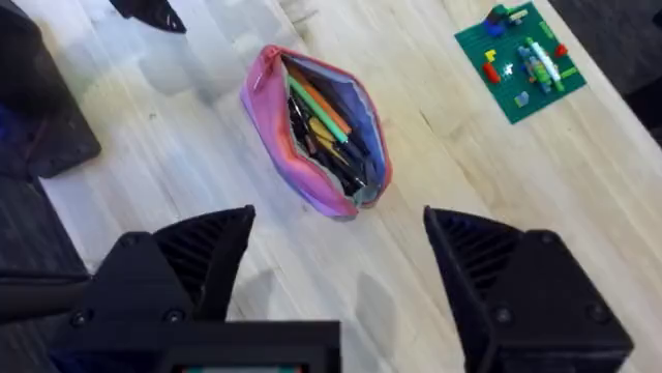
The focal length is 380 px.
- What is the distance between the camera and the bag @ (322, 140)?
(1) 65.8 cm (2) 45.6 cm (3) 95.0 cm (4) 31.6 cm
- (2)
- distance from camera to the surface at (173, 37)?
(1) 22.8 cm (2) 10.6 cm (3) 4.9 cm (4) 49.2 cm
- (4)
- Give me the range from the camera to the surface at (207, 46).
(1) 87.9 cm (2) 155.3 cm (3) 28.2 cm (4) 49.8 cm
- (4)
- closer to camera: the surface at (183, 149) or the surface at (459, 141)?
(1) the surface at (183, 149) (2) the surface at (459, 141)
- (1)
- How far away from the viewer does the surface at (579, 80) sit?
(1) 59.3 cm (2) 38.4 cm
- (1)
